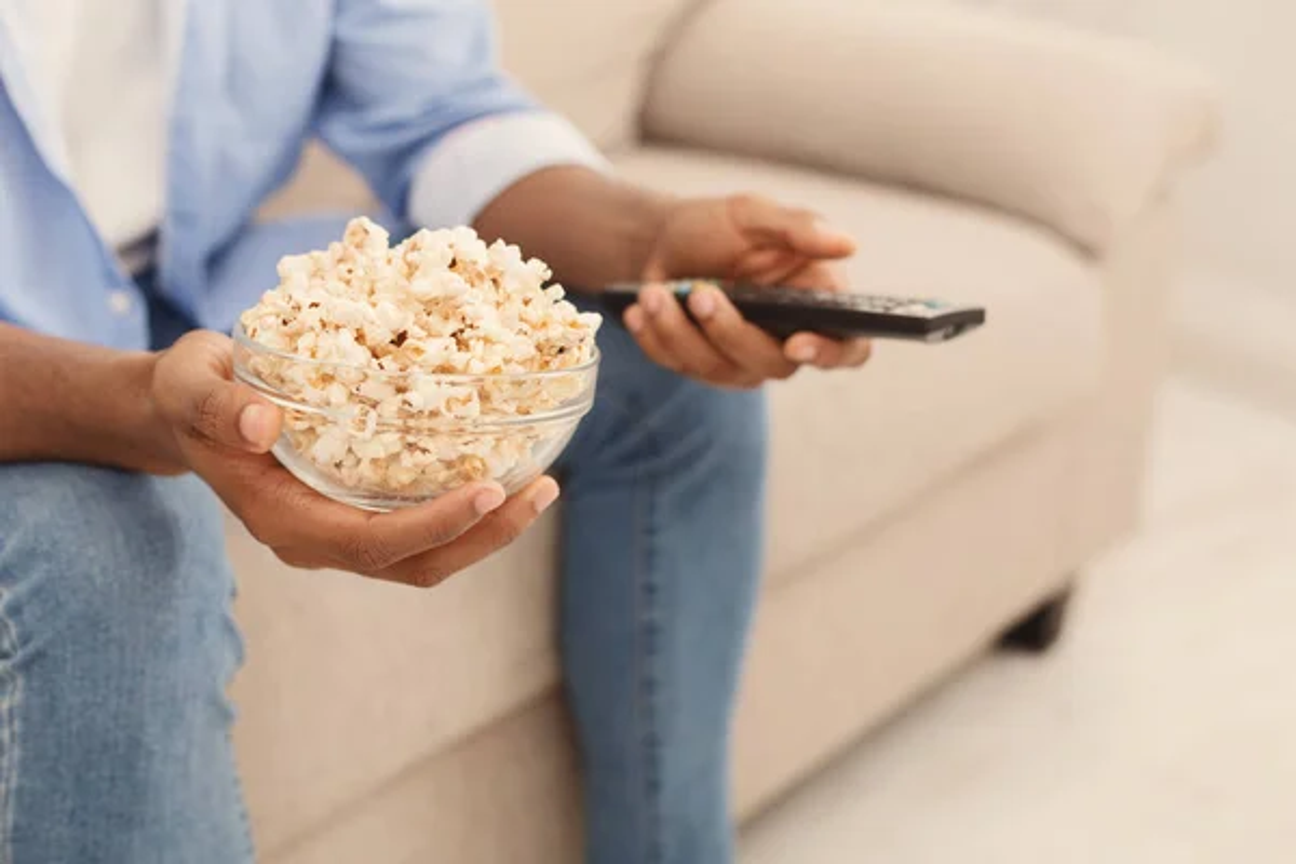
distance camera to the black remote control near x=826, y=309 - 1.22 m
nearer item, the bowl of popcorn near x=415, y=366 vs point x=798, y=737 - the bowl of popcorn near x=415, y=366
closest to lens, the glass bowl near x=411, y=424 or point x=793, y=595 - the glass bowl near x=411, y=424
Euclidean the black remote control near x=826, y=309–the glass bowl near x=411, y=424 - 0.32 m
point x=14, y=305 camera distance - 1.26 m
point x=7, y=370 camera range - 1.10 m
range point x=793, y=595 to the bowl of popcorn near x=415, y=366 - 0.74 m
